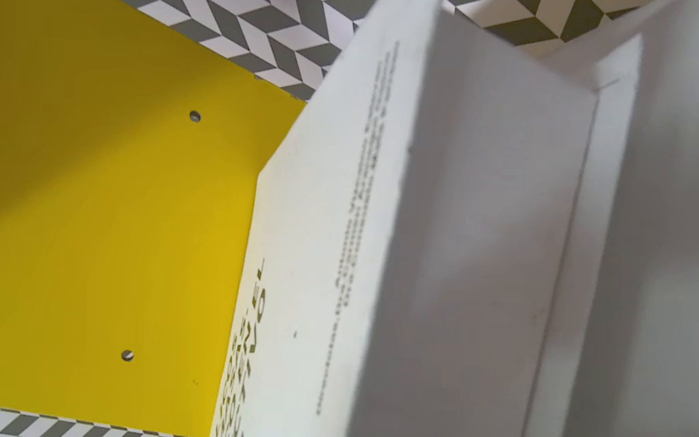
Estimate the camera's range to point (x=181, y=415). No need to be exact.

roughly 10 inches

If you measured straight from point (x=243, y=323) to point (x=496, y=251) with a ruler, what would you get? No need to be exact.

roughly 7 inches

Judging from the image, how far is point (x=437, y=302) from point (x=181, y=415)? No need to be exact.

roughly 9 inches

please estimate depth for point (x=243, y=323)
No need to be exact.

roughly 9 inches

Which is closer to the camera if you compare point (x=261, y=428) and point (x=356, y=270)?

point (x=356, y=270)

